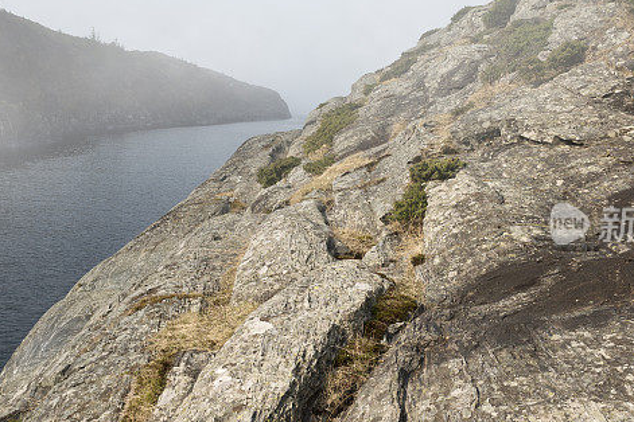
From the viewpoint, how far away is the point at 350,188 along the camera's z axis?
21.8 m

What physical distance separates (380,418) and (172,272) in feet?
36.9

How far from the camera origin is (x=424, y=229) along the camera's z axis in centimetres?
1420

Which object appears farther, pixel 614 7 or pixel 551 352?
pixel 614 7

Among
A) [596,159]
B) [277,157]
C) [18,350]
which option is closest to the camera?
[596,159]

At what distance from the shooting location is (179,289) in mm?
15523

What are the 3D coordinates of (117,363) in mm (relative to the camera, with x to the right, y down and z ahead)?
(-5754, 4425, 11972)

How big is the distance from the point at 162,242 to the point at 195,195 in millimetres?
12465

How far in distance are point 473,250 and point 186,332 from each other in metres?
8.84

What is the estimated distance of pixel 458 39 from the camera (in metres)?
49.0

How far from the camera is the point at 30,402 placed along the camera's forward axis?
42.5ft

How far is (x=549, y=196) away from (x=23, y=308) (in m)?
31.4

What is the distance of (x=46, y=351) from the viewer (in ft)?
59.5

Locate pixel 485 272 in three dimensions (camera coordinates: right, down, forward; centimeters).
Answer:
(452, 167, 1141)

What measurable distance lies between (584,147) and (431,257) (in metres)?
7.67

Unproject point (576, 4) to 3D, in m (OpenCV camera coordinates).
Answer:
(22.29, -17.68, 37.31)

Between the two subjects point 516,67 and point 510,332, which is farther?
point 516,67

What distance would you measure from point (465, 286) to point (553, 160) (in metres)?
7.18

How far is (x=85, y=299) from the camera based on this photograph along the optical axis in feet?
71.5

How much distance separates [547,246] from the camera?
11.7 metres

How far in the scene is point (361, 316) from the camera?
10.7 metres

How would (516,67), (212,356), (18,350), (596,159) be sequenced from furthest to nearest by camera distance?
(516,67) → (18,350) → (596,159) → (212,356)

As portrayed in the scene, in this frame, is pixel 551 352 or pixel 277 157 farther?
pixel 277 157
